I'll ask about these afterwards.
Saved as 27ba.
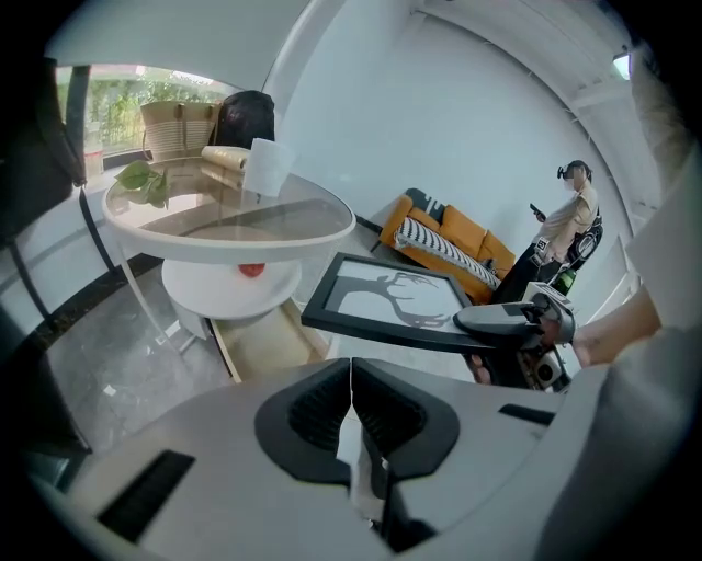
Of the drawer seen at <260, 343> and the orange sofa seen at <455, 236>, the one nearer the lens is the drawer.
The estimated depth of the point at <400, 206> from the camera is 1.28 m.
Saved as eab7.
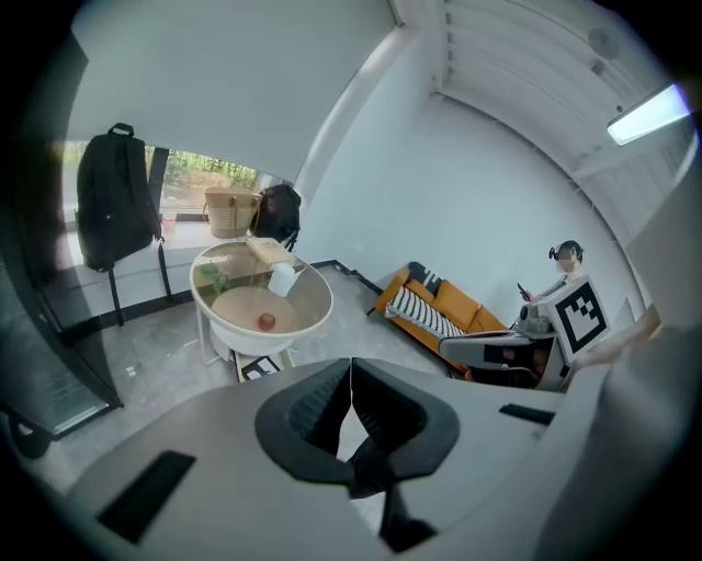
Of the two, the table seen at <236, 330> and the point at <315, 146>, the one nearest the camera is the table seen at <236, 330>.
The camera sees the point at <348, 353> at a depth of 1.22 m.
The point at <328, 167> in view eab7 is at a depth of 1.15 m.
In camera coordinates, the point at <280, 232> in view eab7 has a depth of 1.10 m.
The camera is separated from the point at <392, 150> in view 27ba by 1.60 m.
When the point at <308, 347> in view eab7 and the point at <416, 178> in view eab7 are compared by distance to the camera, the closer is the point at <308, 347> in view eab7.
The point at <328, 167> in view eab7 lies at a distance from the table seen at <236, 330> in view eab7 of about 1.26 m.
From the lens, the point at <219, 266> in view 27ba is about 0.44 m away.
